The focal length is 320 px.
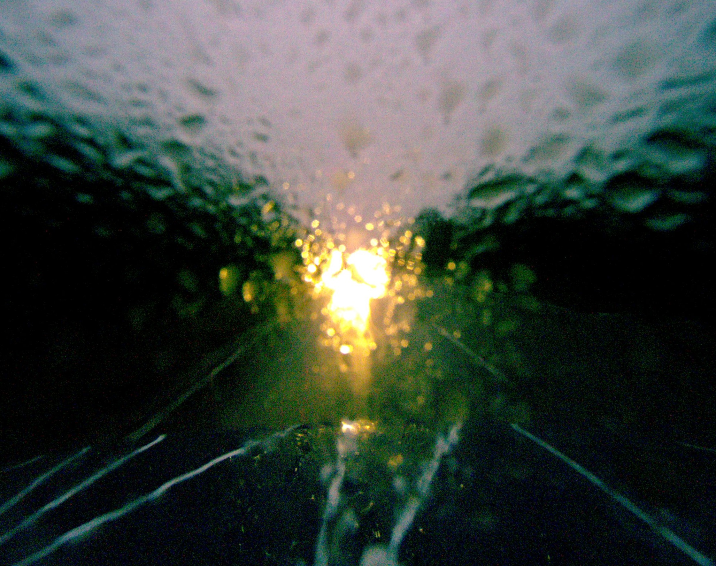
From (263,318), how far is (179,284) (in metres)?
6.27

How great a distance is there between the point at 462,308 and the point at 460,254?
21554 mm

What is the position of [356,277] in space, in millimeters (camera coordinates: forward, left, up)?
(27068, 137, 480)

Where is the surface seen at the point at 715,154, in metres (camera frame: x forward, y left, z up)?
(9.96, -11.22, 4.05)

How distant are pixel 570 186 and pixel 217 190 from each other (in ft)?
75.5

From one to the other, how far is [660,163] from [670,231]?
16.8 feet

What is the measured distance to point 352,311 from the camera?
10.2 meters

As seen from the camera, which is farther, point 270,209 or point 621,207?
point 270,209

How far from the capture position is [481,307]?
1029cm

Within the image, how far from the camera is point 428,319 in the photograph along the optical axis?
8.80 m

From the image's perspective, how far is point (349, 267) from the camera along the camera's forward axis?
27.7m

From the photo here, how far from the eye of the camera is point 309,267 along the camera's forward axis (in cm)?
4928

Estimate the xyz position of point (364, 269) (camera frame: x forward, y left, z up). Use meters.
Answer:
(27.07, -0.50, 1.14)

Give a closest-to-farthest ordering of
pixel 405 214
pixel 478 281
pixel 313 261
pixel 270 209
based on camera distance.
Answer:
pixel 405 214 < pixel 478 281 < pixel 270 209 < pixel 313 261

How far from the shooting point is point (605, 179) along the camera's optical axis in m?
14.5

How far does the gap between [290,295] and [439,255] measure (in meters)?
27.5

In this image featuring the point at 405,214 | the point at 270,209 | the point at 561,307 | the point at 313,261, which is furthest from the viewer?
the point at 313,261

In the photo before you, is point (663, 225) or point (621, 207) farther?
point (621, 207)

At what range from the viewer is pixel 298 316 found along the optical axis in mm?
9642

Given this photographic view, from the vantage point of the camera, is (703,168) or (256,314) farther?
(703,168)

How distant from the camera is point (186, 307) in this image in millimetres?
12743

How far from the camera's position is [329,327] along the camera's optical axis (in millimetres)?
7970

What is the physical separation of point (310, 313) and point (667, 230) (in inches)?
478
